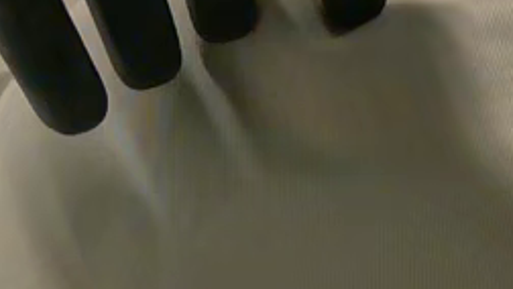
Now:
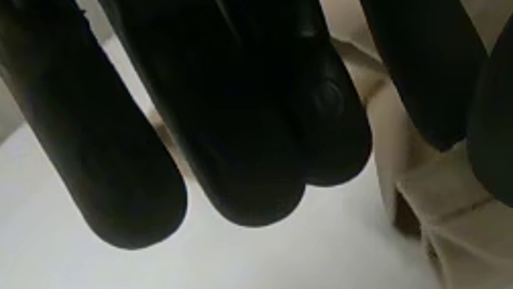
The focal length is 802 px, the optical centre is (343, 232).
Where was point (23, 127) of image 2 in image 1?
out of view
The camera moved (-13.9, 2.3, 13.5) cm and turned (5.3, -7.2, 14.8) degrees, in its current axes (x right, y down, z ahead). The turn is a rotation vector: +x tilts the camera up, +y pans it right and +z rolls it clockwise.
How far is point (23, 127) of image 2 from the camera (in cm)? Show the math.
Match in image 1: out of view, so can't triangulate
Estimated depth ≈ 60.0 cm
